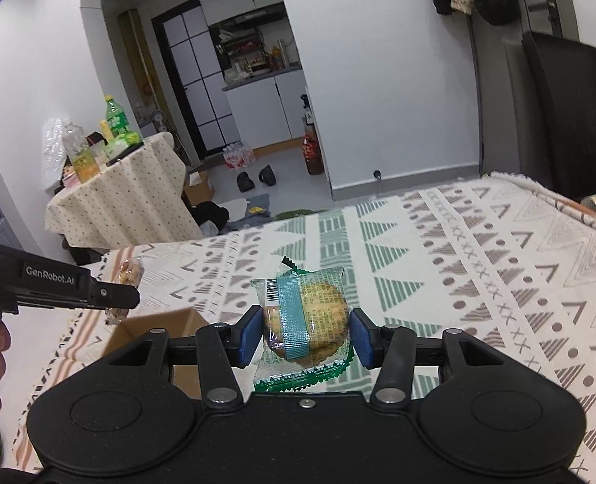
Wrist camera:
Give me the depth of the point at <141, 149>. Somewhere near 82.0 centimeters.
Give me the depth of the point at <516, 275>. Somewhere near 33.5 centimeters.
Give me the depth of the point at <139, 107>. Somewhere near 257.1 centimeters.
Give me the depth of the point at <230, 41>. Somewhere near 242.5 centimeters.
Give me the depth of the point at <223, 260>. Somewhere near 60.5 centimeters.
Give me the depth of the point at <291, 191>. Somewhere near 189.3 centimeters.
